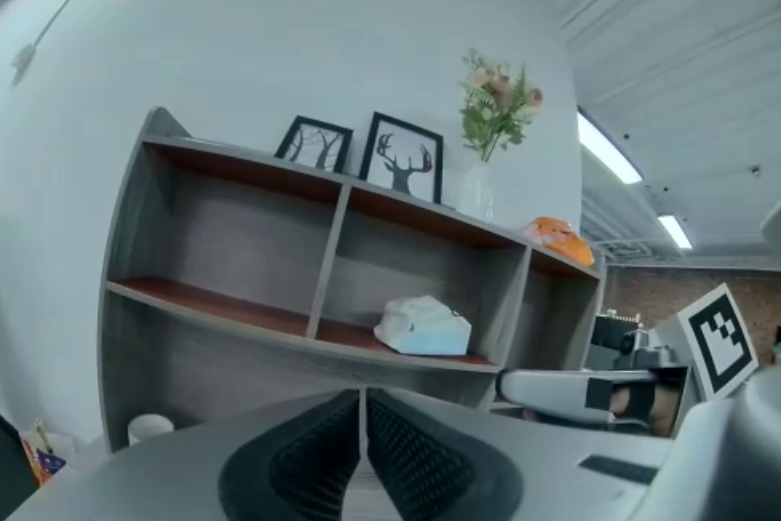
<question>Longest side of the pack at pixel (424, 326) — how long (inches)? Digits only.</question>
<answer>6.0</answer>
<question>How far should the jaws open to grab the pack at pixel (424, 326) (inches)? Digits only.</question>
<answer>3.5</answer>
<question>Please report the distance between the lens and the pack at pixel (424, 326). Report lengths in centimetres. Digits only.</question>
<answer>34.2</answer>
